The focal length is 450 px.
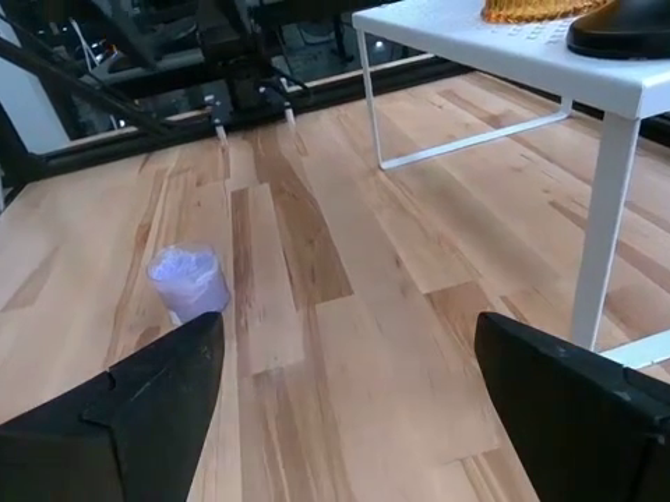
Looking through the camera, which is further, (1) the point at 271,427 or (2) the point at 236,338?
(2) the point at 236,338

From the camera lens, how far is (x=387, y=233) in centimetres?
38.5

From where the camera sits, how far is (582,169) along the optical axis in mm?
419

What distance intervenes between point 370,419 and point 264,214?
0.264m

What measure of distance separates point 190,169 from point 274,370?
39.5cm

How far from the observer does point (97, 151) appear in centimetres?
68.1

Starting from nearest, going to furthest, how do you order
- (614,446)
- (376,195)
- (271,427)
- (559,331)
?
1. (614,446)
2. (271,427)
3. (559,331)
4. (376,195)

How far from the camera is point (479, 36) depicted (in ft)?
0.807

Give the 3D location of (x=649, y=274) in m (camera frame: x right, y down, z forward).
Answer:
(0.202, 0.015, 0.296)

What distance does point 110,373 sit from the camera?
71 mm

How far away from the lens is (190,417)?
82mm

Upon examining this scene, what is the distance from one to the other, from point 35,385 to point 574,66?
1.198 ft

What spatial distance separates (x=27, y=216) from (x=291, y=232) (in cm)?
38.1

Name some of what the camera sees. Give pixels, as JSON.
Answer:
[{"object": "small purple glass holder", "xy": [189, 280]}]

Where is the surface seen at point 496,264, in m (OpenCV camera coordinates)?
(0.115, 0.010, 0.329)

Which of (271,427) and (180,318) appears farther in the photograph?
(180,318)

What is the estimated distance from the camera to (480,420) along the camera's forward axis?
23.1 cm

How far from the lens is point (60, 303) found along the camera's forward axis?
0.382 metres
